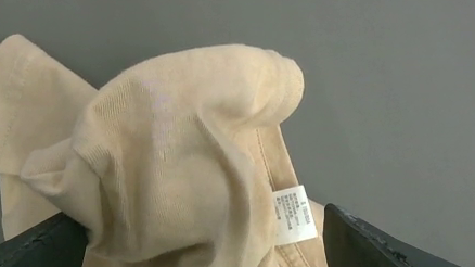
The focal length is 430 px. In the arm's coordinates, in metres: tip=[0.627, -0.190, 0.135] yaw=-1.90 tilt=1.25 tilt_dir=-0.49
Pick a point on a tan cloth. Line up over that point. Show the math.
Tan cloth: pixel (178, 227)
Going straight down, the gripper lands at: (193, 220)
Gap right in the image ≈ -0.005 m
Gap up in the image ≈ -0.003 m
Image right, in the arm's axes = (cos(yaw), sin(yaw)) = (cos(-1.90), sin(-1.90)) = (-0.323, -0.946)
Image up, in the arm's axes = (-sin(yaw), cos(yaw)) = (0.946, -0.323)
Move = gap right * image right + gap up * image up = -0.005 * (-0.323, -0.946) + (-0.003) * (0.946, -0.323) = (-0.001, 0.006) m
New position = tip + move = (0.627, -0.190) + (-0.001, 0.006) = (0.626, -0.184) m
Distance to move = sqrt((-0.001)^2 + 0.006^2) = 0.006 m
Lined up before the move (within 0.02 m)? 0.006 < 0.02, so yes
